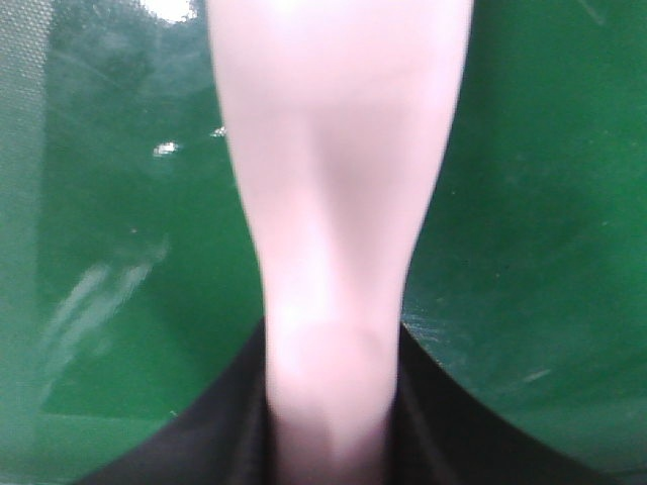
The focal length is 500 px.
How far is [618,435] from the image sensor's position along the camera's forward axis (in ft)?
0.64

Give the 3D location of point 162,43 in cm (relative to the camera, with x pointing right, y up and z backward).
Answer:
(-4.5, 5.0, -13.9)

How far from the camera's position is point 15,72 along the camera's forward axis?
0.14m

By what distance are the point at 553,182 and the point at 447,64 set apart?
0.244 feet

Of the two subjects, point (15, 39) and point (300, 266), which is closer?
point (300, 266)

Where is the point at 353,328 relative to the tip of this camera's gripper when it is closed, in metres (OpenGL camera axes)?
(0.005, 0.011, 0.029)

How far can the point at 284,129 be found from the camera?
0.09 meters

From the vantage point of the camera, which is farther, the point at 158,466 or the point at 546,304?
the point at 546,304

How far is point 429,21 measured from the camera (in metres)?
0.09

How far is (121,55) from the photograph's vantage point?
5.48 inches

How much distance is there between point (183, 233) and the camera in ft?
0.53

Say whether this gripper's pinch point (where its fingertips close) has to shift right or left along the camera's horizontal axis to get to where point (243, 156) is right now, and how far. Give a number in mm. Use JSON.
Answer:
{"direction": "left", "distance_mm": 17}

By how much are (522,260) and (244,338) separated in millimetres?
98

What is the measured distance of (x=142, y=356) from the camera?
0.588 feet

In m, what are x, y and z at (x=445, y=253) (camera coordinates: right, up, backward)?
(0.040, -0.009, -0.167)

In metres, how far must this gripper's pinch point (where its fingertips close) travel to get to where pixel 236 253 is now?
0.06

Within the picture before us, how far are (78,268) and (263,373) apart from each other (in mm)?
100

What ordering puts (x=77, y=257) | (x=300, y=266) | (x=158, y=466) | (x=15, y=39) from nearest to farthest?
1. (x=158, y=466)
2. (x=300, y=266)
3. (x=15, y=39)
4. (x=77, y=257)

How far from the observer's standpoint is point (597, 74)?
0.14 m

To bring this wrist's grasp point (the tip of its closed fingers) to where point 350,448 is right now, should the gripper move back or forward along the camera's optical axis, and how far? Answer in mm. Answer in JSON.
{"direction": "back", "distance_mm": 26}

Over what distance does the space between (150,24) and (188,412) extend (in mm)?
105

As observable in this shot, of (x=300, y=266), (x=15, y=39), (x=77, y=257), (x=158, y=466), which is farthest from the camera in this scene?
(x=77, y=257)

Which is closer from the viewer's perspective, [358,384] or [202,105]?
[358,384]

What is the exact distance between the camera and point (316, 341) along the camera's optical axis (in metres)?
0.09

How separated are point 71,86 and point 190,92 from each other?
0.109ft

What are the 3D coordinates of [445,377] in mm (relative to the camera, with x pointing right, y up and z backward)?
(21, -27, -90)
